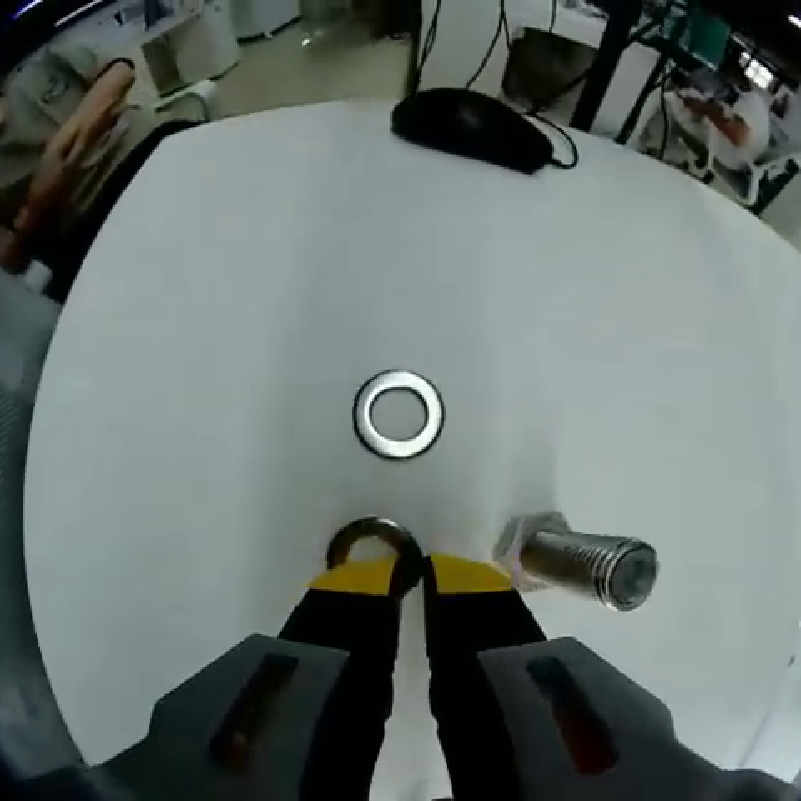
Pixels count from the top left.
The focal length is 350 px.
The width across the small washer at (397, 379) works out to 0.04 m.
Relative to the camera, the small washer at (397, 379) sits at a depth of 0.15 m.
